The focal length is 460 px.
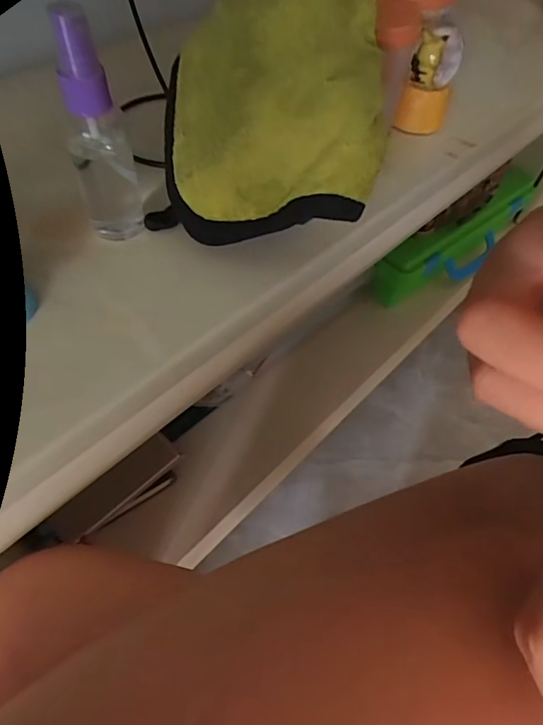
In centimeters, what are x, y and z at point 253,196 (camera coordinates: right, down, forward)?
(-1.0, -9.0, 24.9)

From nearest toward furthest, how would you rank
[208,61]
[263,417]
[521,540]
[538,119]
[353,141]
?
1. [521,540]
2. [353,141]
3. [208,61]
4. [538,119]
5. [263,417]

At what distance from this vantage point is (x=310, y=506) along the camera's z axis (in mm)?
679

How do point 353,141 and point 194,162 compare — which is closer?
point 353,141

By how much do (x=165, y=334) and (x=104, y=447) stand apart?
0.220 feet

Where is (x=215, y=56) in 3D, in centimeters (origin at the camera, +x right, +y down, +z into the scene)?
(-3.0, -16.1, 24.4)

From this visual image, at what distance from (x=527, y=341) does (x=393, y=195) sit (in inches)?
9.39

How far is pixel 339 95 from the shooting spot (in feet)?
0.743

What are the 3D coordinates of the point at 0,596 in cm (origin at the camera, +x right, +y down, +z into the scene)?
(-12.3, 10.6, 20.4)

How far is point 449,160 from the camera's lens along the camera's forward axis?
1.179 feet

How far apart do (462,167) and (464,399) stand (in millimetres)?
503

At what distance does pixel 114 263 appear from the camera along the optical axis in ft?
0.914

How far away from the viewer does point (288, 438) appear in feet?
2.744

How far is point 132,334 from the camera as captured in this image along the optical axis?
0.810 feet

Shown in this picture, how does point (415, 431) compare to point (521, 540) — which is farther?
point (415, 431)

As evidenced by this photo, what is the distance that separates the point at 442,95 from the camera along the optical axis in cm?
36.2

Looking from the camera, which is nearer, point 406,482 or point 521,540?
point 521,540

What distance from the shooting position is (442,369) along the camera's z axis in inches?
32.60

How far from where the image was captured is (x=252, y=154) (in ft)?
0.783

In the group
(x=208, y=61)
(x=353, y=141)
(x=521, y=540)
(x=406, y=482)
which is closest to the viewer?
(x=521, y=540)

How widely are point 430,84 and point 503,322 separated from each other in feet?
1.058

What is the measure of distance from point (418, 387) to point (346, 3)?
0.647 m

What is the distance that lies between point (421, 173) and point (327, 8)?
5.42 inches
